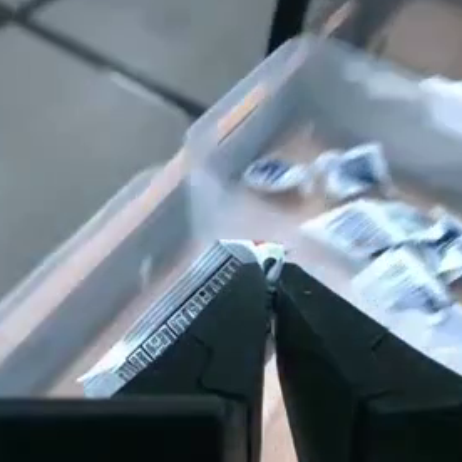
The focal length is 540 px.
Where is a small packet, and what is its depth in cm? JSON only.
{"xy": [397, 285], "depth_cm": 30.4}
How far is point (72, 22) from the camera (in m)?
1.90
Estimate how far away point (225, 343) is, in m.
0.07
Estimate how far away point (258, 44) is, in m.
1.91
